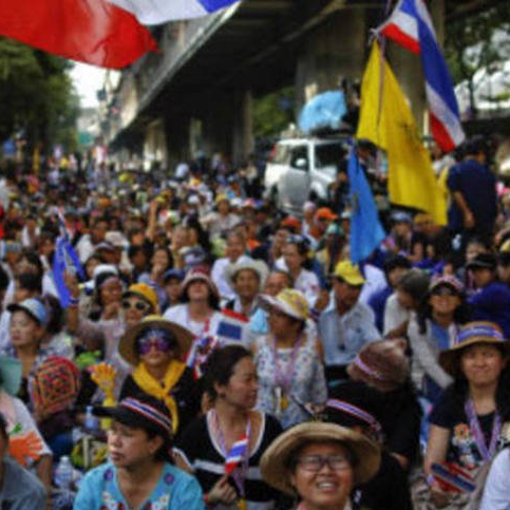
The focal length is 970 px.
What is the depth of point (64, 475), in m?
5.78
